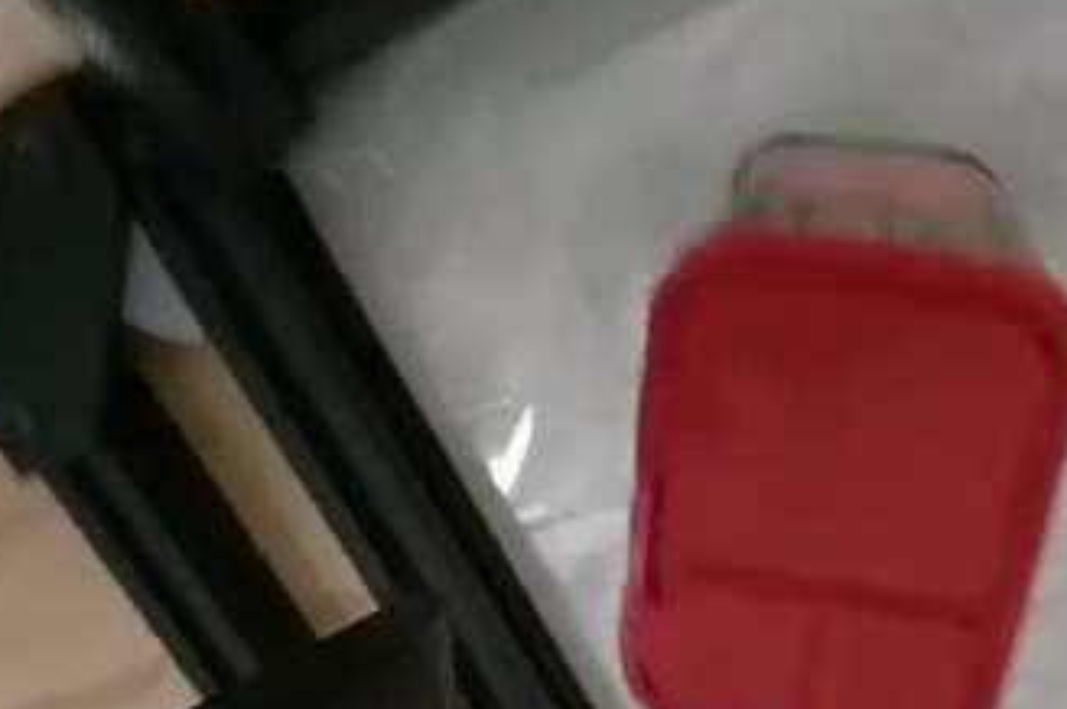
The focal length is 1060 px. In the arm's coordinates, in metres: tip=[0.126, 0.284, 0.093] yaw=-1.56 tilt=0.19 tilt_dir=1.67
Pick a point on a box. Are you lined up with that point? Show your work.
Box: at (850, 482)
Going straight down, the gripper lands at: (799, 573)
Gap right in the image ~ 0.005 m
Gap up in the image ~ 0.012 m
Image right, in the arm's axes = (cos(yaw), sin(yaw)) = (cos(-1.56), sin(-1.56)) = (0.011, -1.000)
Image up, in the arm's axes = (-sin(yaw), cos(yaw)) = (1.000, 0.011)
Move = gap right * image right + gap up * image up = 0.005 * (0.011, -1.000) + 0.012 * (1.000, 0.011) = (0.012, -0.005) m
Target = tip + move = (0.126, 0.284) + (0.012, -0.005) = (0.138, 0.279) m
Distance to move = sqrt(0.012**2 + (-0.005)**2) = 0.013 m
Lined up (within 0.02 m)? 0.013 < 0.02, so yes
